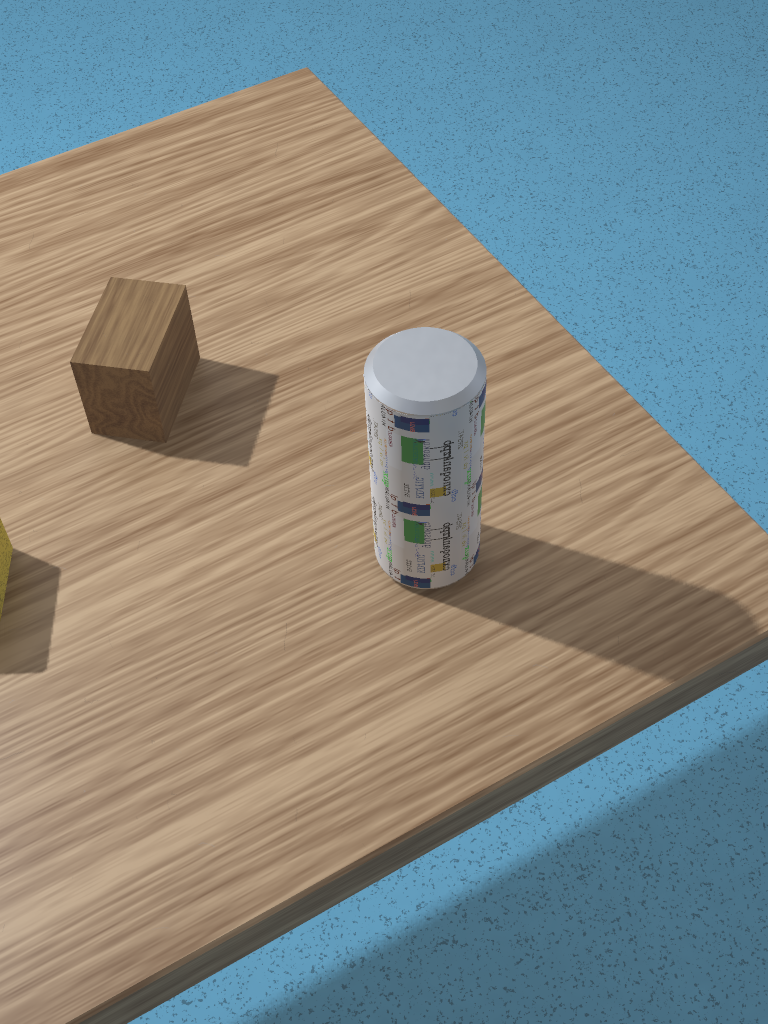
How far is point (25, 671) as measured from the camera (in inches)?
24.75

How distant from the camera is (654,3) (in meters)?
2.35

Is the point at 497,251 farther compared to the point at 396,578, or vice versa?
the point at 497,251

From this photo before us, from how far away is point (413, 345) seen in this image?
0.57 m

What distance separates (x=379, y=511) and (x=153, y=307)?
186 millimetres

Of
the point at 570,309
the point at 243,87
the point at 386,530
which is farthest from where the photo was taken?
the point at 243,87

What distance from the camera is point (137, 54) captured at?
7.554 ft

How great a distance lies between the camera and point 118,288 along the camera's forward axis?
71.6 cm

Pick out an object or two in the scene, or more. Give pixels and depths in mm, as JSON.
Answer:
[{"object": "block", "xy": [136, 359], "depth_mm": 681}]

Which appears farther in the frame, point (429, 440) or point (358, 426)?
point (358, 426)

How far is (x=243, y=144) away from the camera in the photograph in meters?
0.89

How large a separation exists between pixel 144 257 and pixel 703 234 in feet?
4.33

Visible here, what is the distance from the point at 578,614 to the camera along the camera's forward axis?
639mm

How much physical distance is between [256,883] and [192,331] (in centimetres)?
32.1

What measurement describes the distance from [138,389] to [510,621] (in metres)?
0.23

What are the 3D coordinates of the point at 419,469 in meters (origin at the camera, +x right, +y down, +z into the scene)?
(0.016, -0.019, 0.575)

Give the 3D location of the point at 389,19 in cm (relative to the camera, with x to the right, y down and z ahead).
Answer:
(1.0, -88.3, 234.7)

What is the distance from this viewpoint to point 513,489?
68.9cm
